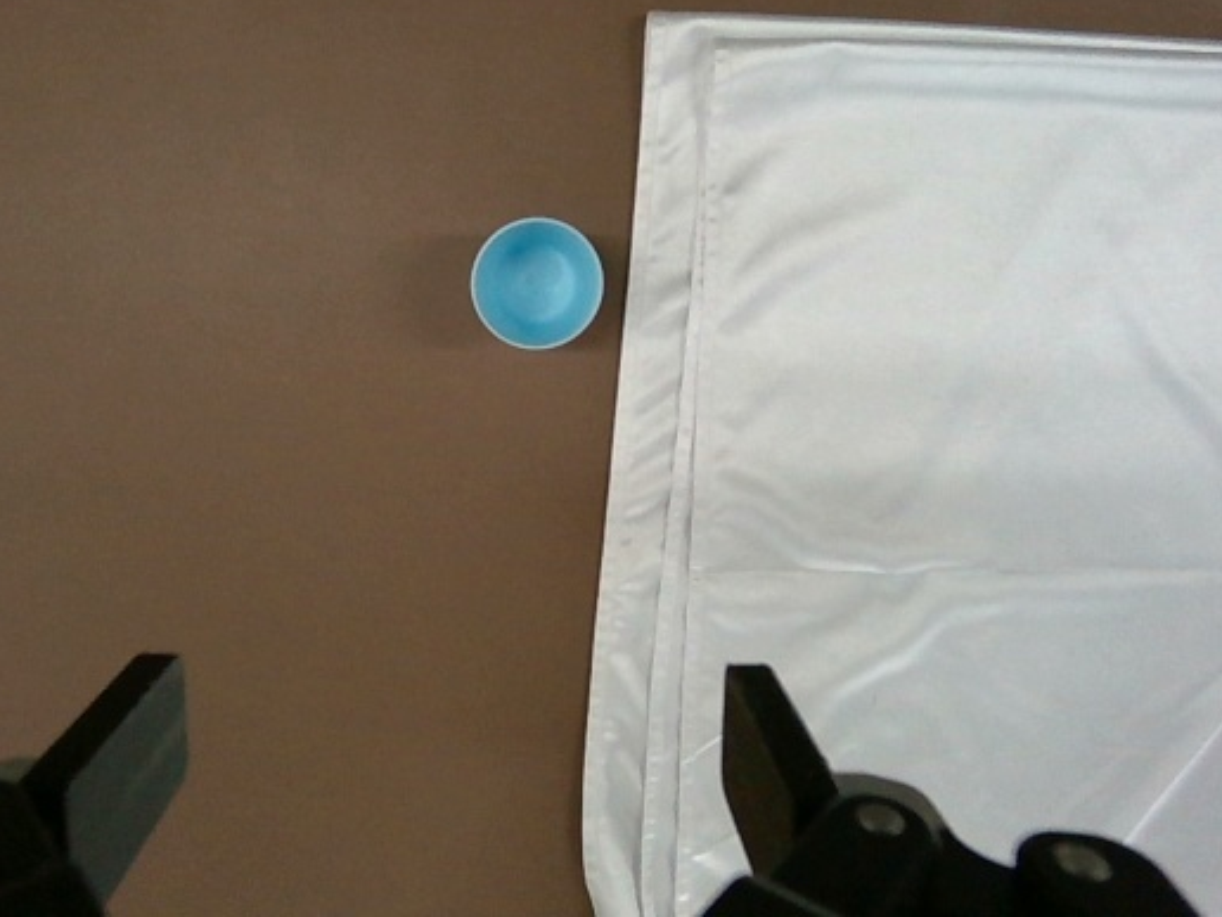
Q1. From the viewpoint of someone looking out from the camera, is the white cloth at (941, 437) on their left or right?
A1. Right

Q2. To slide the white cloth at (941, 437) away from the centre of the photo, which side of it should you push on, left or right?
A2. Left

